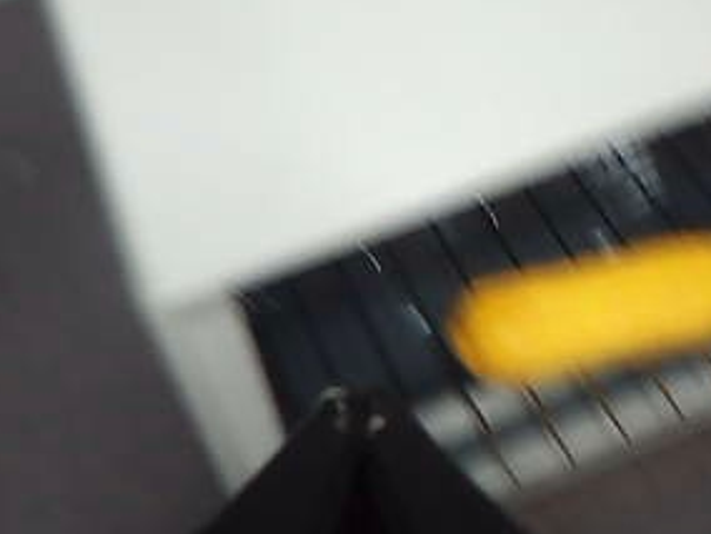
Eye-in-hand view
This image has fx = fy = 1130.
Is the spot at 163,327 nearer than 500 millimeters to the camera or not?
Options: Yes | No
Yes

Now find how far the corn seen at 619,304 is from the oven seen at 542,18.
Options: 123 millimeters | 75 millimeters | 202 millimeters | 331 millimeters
123 millimeters

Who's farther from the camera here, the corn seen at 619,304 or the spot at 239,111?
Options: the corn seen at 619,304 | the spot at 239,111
the corn seen at 619,304

